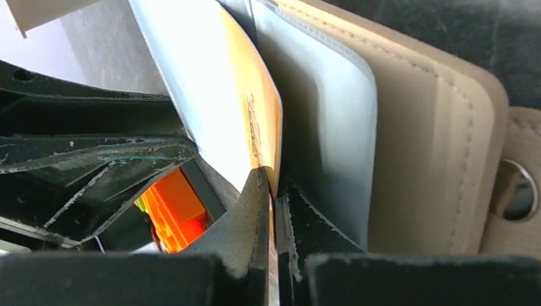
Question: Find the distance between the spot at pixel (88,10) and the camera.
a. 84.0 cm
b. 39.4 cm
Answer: b

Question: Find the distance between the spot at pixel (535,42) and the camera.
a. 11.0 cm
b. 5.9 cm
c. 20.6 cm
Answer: b

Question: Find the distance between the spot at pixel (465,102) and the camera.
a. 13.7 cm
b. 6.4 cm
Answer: b

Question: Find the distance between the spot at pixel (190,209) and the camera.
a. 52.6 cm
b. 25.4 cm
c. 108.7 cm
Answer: b

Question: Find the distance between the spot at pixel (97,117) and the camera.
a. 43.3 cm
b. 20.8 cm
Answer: b

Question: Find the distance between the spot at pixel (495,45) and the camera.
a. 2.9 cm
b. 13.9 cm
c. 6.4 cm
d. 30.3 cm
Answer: c

